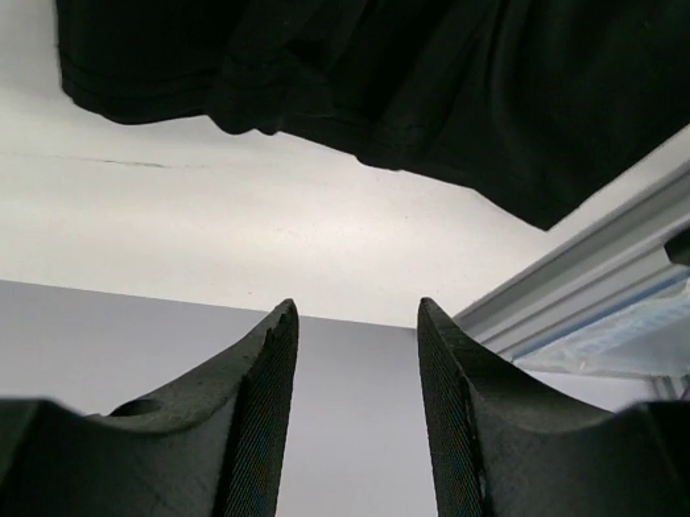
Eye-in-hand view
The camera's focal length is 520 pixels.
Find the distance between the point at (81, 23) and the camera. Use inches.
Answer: The camera is 4.9 inches from the point at (81, 23).
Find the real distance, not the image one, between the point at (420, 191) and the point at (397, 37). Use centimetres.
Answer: About 8.5 centimetres apart.
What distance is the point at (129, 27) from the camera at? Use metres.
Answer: Approximately 0.128 metres.
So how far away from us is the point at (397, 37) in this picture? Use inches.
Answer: The depth is 5.7 inches.
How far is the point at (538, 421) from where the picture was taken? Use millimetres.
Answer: Roughly 62 millimetres from the viewpoint.
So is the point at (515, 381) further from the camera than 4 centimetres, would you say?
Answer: Yes.
